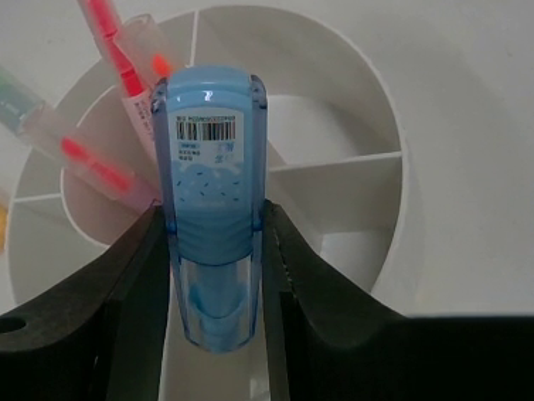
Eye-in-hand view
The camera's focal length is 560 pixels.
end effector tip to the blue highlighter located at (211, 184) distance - 2.1 centimetres
